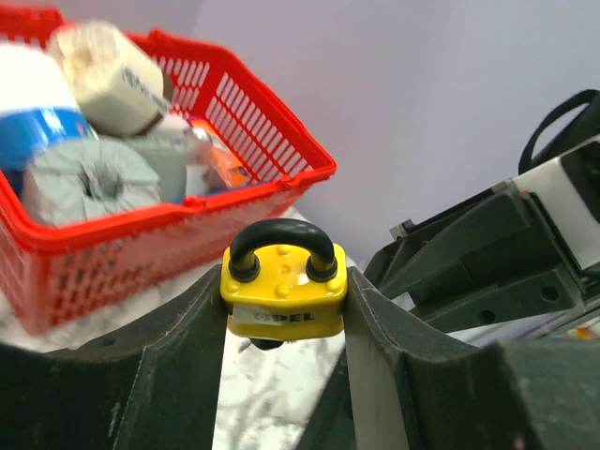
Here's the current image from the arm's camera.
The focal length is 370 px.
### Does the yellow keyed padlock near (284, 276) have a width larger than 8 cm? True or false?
false

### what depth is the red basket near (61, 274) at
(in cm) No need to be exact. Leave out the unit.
33

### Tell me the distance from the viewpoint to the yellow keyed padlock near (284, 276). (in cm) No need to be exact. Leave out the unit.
12

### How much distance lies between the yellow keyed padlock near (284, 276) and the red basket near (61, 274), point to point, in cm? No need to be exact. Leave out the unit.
29

